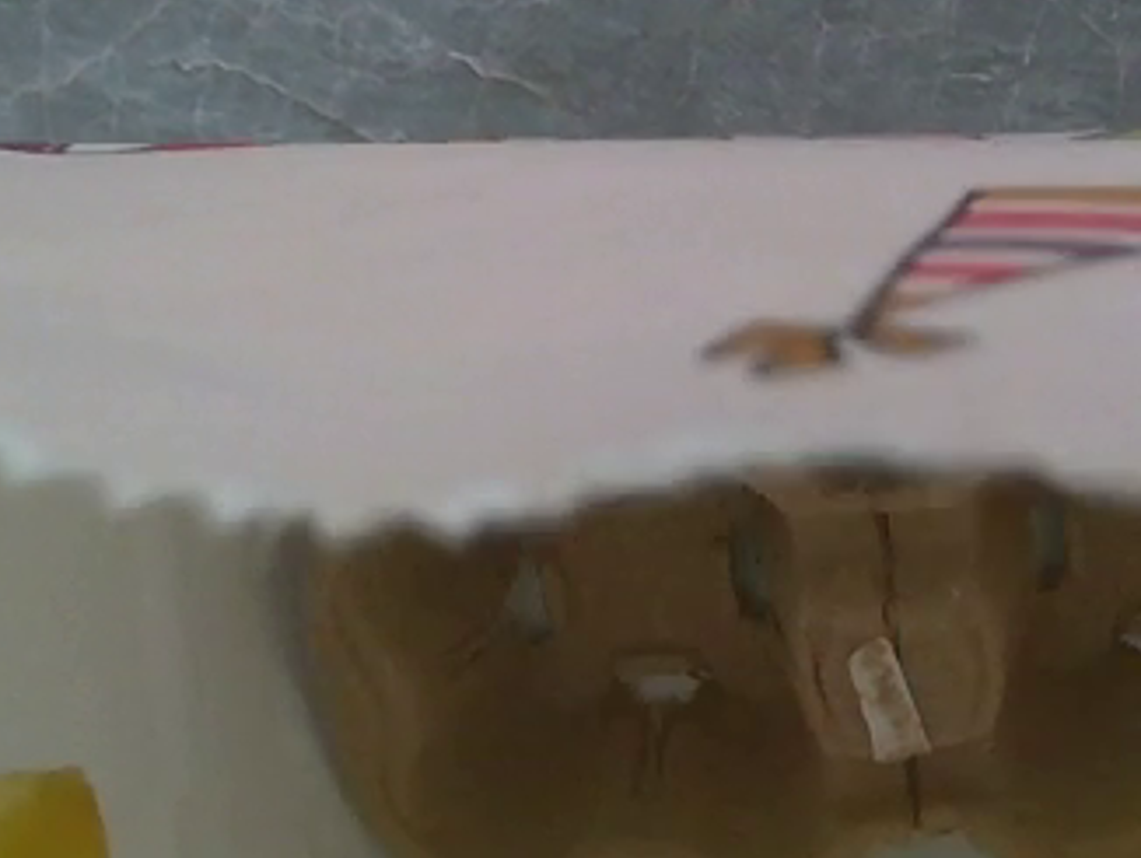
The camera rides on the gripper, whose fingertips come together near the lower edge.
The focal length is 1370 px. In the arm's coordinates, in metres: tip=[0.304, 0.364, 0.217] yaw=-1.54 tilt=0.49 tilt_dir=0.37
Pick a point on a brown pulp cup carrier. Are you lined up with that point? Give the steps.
Brown pulp cup carrier: at (652, 709)
Where the gripper would land: (891, 537)
Error right in the picture ≈ -0.052 m
Error up in the picture ≈ -0.043 m
Picture right, in the arm's axes = (cos(yaw), sin(yaw)) = (cos(-1.54), sin(-1.54)) = (0.031, -1.000)
Picture up, in the arm's axes = (-sin(yaw), cos(yaw)) = (1.000, 0.031)
Move = error right · picture right + error up · picture up = -0.052 · (0.031, -1.000) + (-0.043) · (1.000, 0.031) = (-0.045, 0.051) m
Target = tip + move = (0.304, 0.364) + (-0.045, 0.051) = (0.259, 0.415) m
Distance to move = √((-0.045)² + 0.051²) = 0.068 m
Lined up (within 0.02 m)? 0.068 ≥ 0.02, so no
